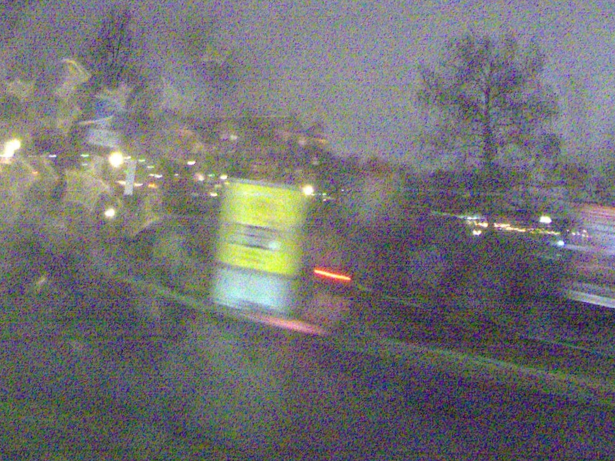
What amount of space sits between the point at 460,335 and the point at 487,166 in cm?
2788

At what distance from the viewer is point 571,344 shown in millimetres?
8836

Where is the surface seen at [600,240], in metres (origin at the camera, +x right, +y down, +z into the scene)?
(3.56, 0.10, 8.70)

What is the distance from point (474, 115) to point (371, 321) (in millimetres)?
28824

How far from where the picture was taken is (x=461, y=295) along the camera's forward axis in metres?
9.57

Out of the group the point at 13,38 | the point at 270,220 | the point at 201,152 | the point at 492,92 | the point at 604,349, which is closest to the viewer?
the point at 270,220

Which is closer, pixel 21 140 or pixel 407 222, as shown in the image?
pixel 407 222

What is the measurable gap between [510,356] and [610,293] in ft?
5.84

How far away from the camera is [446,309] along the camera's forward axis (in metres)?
10.3

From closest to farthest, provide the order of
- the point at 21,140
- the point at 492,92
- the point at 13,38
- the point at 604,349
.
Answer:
the point at 604,349
the point at 13,38
the point at 492,92
the point at 21,140

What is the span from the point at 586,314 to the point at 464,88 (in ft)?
91.7

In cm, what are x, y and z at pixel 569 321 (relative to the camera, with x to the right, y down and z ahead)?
(330, 112, 903)

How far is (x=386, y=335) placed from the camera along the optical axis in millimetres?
7763

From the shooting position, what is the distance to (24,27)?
582 inches

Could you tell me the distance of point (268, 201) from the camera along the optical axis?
288 inches

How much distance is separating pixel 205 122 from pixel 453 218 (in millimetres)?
62383

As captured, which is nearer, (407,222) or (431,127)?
(407,222)

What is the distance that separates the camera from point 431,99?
3567 centimetres

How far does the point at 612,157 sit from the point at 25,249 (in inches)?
362

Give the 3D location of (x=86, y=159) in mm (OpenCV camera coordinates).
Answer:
(-4232, -1314, 11849)

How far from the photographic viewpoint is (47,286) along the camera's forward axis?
24.6ft

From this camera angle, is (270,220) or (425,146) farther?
(425,146)

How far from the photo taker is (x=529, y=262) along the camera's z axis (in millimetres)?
9373
